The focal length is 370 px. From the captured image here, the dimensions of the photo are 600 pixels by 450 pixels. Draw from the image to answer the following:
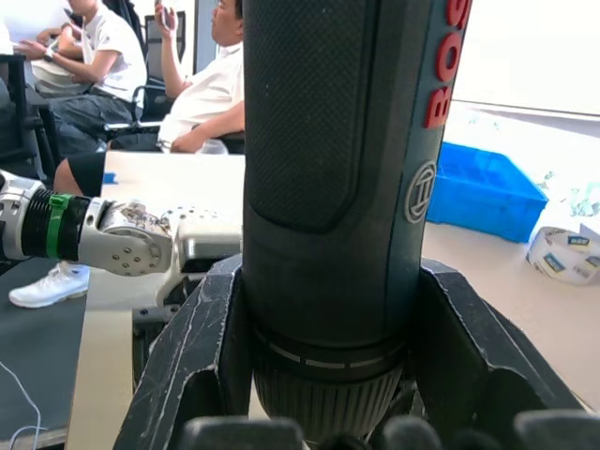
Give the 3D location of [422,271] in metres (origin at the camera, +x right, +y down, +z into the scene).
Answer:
(0.026, 0.010, 0.077)

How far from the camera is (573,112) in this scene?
2.686 ft

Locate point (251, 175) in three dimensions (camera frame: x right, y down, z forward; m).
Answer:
(-0.009, -0.008, 0.065)

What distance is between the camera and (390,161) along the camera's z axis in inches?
2.25

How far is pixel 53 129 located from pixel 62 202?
119.1cm

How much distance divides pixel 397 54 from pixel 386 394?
2.65 inches

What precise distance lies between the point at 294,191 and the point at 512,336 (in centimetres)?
4.3

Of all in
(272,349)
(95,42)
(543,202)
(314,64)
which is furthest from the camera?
(95,42)

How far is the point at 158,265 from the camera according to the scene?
333 millimetres

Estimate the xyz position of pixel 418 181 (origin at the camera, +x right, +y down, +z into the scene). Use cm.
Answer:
(2.0, -0.7, 6.1)

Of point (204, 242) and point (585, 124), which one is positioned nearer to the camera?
point (204, 242)

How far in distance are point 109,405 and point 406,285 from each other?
0.270 m

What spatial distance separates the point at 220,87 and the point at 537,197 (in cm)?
106.8

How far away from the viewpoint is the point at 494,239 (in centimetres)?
58.3

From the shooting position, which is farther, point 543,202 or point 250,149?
point 543,202

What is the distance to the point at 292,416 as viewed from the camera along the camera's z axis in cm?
8.0

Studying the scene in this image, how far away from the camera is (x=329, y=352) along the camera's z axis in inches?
2.78

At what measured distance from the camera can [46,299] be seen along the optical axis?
121.6cm

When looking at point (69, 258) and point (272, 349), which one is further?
point (69, 258)

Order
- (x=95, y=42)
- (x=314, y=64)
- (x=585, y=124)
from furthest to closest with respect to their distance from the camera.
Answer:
(x=95, y=42), (x=585, y=124), (x=314, y=64)

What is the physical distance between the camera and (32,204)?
0.309m

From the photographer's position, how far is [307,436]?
0.270 ft

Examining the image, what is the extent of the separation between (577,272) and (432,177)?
54.1 cm
